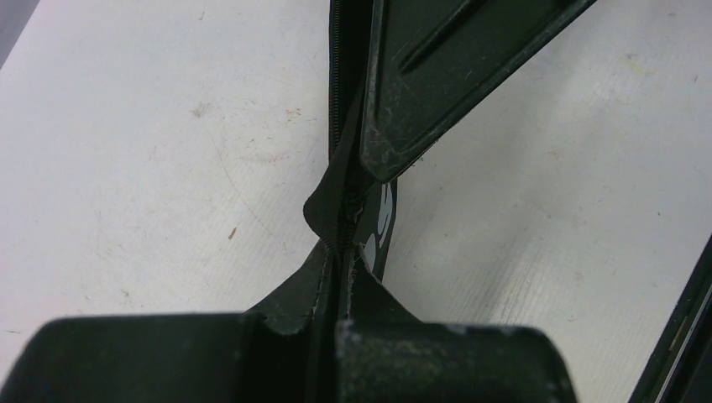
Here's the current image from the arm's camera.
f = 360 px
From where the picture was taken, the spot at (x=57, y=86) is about 39.7 cm away.
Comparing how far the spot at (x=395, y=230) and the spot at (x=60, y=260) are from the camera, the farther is the spot at (x=60, y=260).
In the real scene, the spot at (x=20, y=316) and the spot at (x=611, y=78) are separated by 60.0 cm, point to point.
